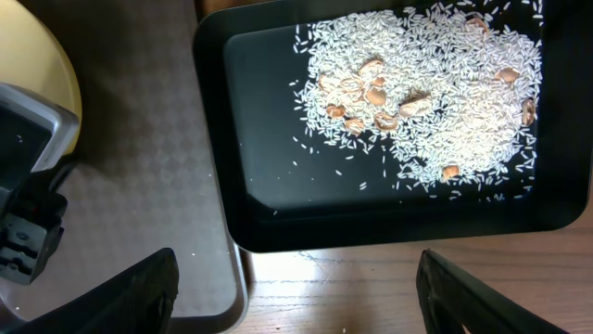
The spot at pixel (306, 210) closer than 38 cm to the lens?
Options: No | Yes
Yes
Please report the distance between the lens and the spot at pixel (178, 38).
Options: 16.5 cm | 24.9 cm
24.9 cm
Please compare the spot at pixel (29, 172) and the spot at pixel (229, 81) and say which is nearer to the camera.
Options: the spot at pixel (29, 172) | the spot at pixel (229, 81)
the spot at pixel (29, 172)
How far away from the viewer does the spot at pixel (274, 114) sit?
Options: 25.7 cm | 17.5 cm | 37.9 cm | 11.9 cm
25.7 cm
